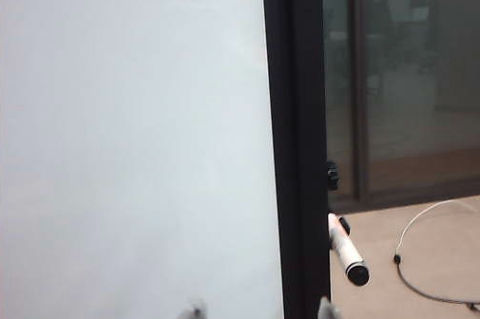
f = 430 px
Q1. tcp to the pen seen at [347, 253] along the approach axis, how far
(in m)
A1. 0.166 m

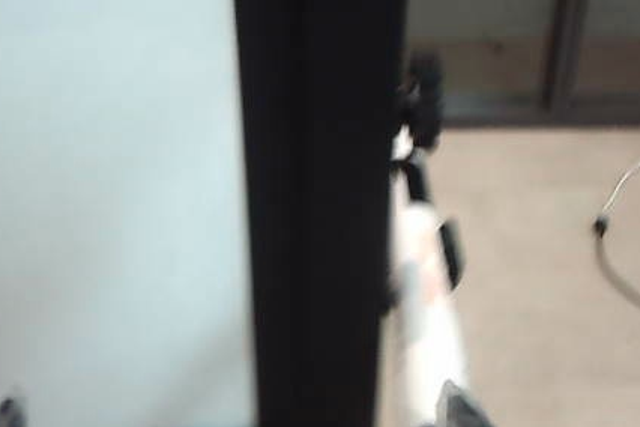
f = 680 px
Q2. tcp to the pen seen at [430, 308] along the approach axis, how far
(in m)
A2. 0.060 m

